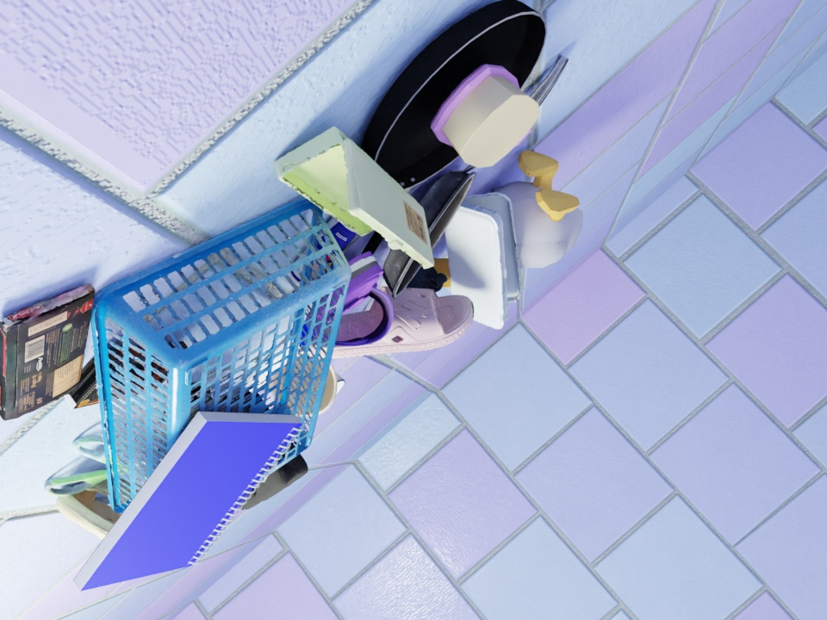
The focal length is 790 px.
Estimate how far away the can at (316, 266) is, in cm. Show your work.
Edges: (343, 224), (300, 283)
Physical span across the view ≈ 8.0 cm
Span in pixels = √((343 − 300)² + (283 − 224)²) = 73 px
Distance = focal length × physical span / span in pixels = 790 × 8.0 / 73 = 86.6 cm
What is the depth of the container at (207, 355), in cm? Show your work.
Edges: (309, 202), (118, 511)
Physical span across the view ≈ 37.4 cm
Span in pixels = √((309 − 118)² + (511 − 202)²) = 363 px
Distance = focal length × physical span / span in pixels = 790 × 37.4 / 363 = 81.4 cm
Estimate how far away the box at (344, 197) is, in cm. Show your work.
Edges: (284, 154), (432, 265)
Physical span across the view ≈ 17.1 cm
Span in pixels = √((432 − 284)² + (265 − 154)²) = 185 px
Distance = focal length × physical span / span in pixels = 790 × 17.1 / 185 = 73.0 cm
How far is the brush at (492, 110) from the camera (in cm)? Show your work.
Edges: (443, 143), (512, 74)
Physical span across the view ≈ 10.0 cm
Span in pixels = √((512 − 443)² + (143 − 74)²) = 98 px
Distance = focal length × physical span / span in pixels = 790 × 10.0 / 98 = 80.6 cm
